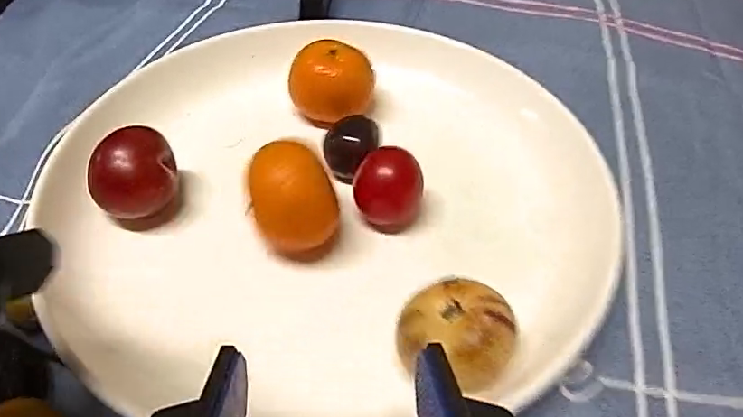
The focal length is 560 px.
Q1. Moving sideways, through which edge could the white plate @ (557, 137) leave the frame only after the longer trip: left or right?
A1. left

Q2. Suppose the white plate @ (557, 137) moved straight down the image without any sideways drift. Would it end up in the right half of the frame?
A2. yes

